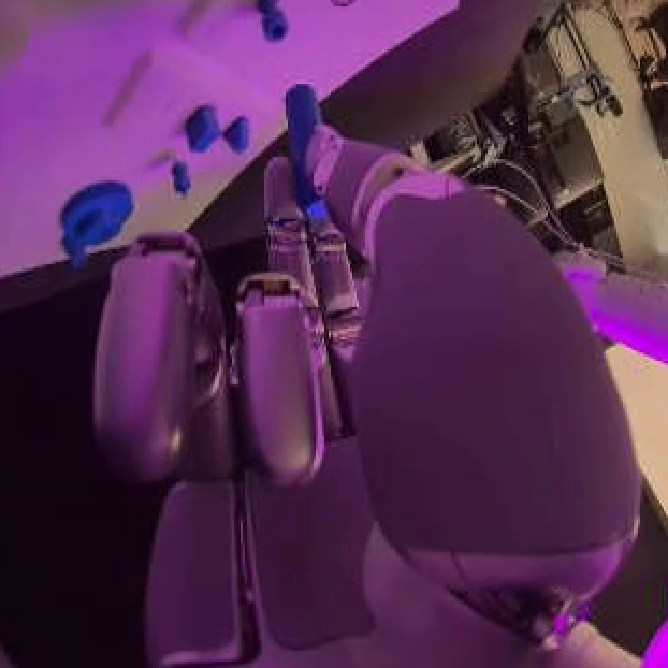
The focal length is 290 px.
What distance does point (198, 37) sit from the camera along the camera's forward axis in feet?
0.369

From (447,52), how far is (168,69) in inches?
11.44

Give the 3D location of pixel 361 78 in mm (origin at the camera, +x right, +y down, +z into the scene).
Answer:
(20, -195, 233)

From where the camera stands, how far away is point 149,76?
117 millimetres

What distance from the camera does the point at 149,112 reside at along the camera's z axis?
0.463ft

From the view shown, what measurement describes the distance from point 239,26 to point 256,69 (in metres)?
0.041

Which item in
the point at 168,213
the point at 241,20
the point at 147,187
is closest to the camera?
the point at 241,20

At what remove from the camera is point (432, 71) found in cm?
27.7

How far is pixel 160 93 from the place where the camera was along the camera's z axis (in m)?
0.133

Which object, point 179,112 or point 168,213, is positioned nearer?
point 179,112

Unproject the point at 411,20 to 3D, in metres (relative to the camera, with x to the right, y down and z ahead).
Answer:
(0.055, -0.203, 0.171)

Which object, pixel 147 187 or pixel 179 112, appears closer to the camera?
pixel 179 112

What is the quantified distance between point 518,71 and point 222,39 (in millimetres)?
606

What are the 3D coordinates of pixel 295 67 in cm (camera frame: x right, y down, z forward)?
(-3.5, -15.2, 17.5)

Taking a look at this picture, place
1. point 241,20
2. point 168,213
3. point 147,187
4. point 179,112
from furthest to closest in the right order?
1. point 168,213
2. point 147,187
3. point 179,112
4. point 241,20

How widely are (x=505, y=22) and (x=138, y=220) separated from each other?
0.451 metres

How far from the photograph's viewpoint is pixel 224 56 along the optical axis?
0.440 feet

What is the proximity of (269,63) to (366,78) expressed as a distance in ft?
0.402

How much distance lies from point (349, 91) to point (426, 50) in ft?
0.297

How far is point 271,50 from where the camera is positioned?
14.7 cm

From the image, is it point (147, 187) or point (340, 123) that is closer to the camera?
point (147, 187)

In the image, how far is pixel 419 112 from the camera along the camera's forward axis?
1.298 feet

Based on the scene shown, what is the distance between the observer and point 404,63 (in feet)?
0.773
